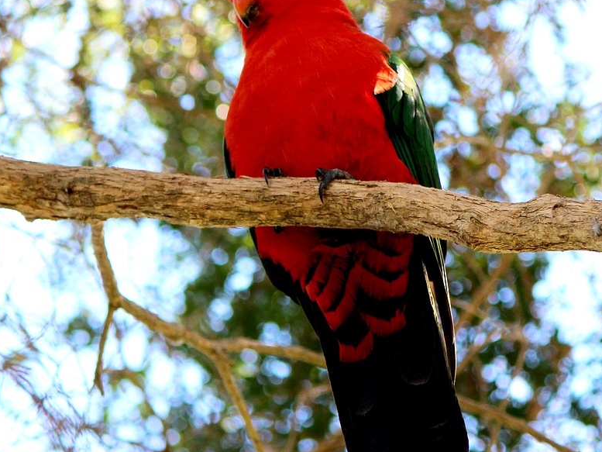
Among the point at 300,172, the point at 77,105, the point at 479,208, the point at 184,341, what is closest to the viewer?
the point at 479,208

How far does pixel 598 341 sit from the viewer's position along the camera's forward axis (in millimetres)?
9214

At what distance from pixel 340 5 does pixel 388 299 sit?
1835 millimetres

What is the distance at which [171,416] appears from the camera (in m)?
9.95

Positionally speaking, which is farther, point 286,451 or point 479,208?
point 286,451

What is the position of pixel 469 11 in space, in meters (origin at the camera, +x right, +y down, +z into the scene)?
(0.98, -1.24, 9.78)

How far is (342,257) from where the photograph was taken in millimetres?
7280

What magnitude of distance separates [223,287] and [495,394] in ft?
5.97

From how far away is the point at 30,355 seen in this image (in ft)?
24.4

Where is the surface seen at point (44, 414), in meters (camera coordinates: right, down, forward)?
(-1.10, 0.81, 7.32)

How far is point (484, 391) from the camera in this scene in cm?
946

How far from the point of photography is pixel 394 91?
7.15 m

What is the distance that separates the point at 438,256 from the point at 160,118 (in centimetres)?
395

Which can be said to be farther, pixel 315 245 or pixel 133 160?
pixel 133 160

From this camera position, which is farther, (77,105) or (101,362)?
(77,105)

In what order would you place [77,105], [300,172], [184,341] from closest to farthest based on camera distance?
1. [300,172]
2. [184,341]
3. [77,105]

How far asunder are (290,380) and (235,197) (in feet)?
13.9

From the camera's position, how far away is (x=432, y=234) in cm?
561

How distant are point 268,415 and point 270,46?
304 centimetres

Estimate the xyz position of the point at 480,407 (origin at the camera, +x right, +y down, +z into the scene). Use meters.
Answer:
(0.88, 0.89, 8.33)

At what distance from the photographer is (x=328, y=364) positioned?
7421 mm

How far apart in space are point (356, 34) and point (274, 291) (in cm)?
281

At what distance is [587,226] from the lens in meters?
4.85
